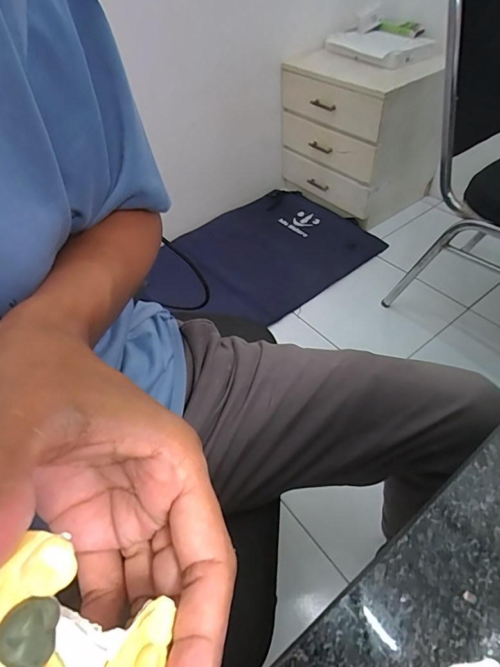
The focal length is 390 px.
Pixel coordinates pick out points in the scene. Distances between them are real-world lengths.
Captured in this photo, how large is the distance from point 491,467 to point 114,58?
275mm

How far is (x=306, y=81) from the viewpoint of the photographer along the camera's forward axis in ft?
4.500

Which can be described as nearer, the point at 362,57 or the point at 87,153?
the point at 87,153

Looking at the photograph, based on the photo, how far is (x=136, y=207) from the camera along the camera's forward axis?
0.298 metres

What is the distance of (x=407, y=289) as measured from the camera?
4.156 ft

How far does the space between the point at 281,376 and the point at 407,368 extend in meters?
0.154

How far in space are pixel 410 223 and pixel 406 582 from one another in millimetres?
1613

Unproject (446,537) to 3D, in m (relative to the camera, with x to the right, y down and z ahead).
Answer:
(0.060, 0.062, 0.119)

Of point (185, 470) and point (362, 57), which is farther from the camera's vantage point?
point (362, 57)

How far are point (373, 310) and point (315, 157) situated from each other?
66.0cm

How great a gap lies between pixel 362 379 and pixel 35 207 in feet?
1.176

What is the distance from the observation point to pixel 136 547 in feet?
0.501

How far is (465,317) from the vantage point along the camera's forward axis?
1.170 metres

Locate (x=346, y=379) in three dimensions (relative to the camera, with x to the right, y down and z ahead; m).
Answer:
(0.108, 0.052, 0.441)

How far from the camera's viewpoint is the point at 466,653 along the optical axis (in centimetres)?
10.1

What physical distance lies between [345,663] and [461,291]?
1360mm

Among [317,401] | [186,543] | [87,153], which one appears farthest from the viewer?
[317,401]

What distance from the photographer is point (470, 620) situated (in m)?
0.106

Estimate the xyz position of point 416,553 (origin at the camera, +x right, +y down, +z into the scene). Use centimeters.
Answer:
(4.9, 6.6, 11.7)

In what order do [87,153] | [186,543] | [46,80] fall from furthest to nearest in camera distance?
[87,153] → [46,80] → [186,543]

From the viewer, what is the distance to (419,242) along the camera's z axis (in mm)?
1439

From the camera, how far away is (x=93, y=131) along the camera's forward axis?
21.5 centimetres

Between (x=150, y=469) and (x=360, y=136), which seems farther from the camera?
(x=360, y=136)
